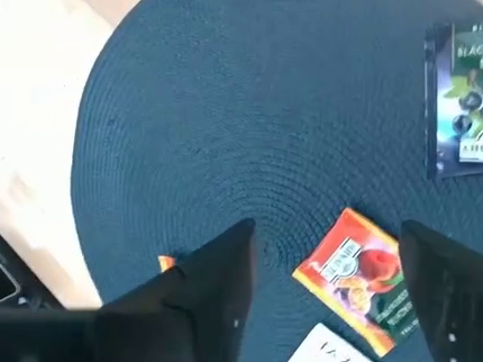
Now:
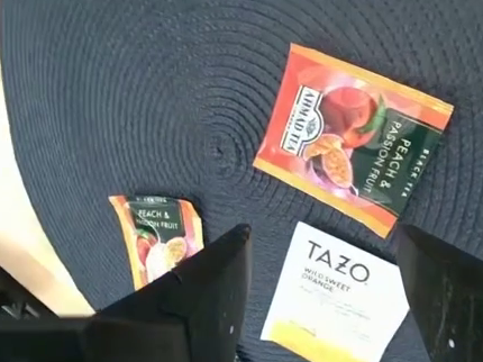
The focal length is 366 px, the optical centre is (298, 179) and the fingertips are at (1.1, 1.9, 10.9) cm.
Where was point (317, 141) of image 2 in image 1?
[349, 278]
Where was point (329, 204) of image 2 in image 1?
[345, 320]
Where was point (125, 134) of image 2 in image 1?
[183, 208]
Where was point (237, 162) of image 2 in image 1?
[278, 264]
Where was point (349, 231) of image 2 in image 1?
[356, 341]
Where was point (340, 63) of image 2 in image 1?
[381, 232]
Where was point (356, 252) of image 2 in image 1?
[358, 357]
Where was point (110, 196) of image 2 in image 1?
[159, 255]
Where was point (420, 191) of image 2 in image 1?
[416, 335]
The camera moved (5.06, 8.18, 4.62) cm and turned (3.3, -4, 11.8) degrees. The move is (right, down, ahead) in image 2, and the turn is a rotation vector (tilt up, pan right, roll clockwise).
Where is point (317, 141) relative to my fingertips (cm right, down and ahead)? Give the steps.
Same point in image 1: (349, 278)
Lens distortion: small
With the camera's turn undone = (349, 278) rotated by (-3.3, 4, -11.8) degrees = (398, 287)
Shift in y = 287 - 141 = 146 px
Pixels from centre = 287 - 179 = 108 px
Depth = (focal length * move down - pixels from centre * move ahead) / shift = (366 * 8.18 - 108 * 4.62) / 146 = (2993.88 - 498.96) / 146 = 2494.92 / 146 = 17.1 cm
Right of the camera = (x - centre x) * depth / focal length = (317 - 298) * 17.1 / 366 = 0.9 cm
Down from the camera = (y - centre y) * depth / focal length = (141 - 179) * 17.1 / 366 = -1.8 cm
Offset = (right, down, depth) - fingertips = (0.9, -1.8, 17.1) - (1.1, 1.9, 10.9) = (-0.2, -3.7, 6.2) cm
Between the fingers? no
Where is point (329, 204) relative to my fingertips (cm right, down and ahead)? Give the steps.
Same point in image 1: (345, 320)
Lens distortion: small
With the camera's turn undone = (345, 320) rotated by (-3.3, 4, -11.8) degrees = (404, 331)
Shift in y = 331 - 204 = 127 px
Pixels from centre = 331 - 179 = 152 px
Depth = (focal length * move down - pixels from centre * move ahead) / shift = (366 * 8.18 - 152 * 4.62) / 127 = (2993.88 - 702.24) / 127 = 2291.64 / 127 = 18.0 cm
Right of the camera = (x - centre x) * depth / focal length = (329 - 298) * 18.0 / 366 = 1.5 cm
Down from the camera = (y - centre y) * depth / focal length = (204 - 179) * 18.0 / 366 = 1.2 cm
Offset = (right, down, depth) - fingertips = (1.5, 1.2, 18.0) - (1.1, 1.9, 10.9) = (0.4, -0.7, 7.1) cm
Between the fingers? no
